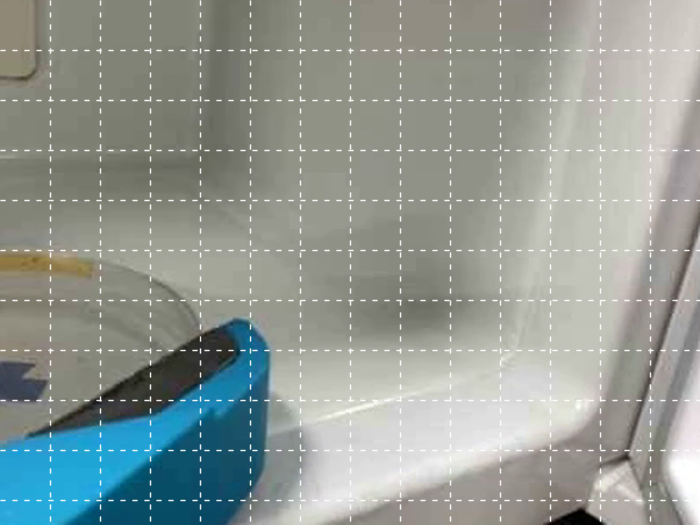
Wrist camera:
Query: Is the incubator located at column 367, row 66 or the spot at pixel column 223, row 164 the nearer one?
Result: The incubator located at column 367, row 66
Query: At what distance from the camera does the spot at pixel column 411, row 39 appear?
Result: Around 25.9 cm
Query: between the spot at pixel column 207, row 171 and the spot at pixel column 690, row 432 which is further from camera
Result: The spot at pixel column 207, row 171
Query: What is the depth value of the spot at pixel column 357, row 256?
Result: Around 28.5 cm
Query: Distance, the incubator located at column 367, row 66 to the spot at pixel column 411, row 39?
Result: Around 2.3 cm
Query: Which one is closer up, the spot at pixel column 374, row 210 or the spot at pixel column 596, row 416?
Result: The spot at pixel column 596, row 416
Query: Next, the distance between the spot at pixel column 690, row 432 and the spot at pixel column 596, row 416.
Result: Around 2.3 cm
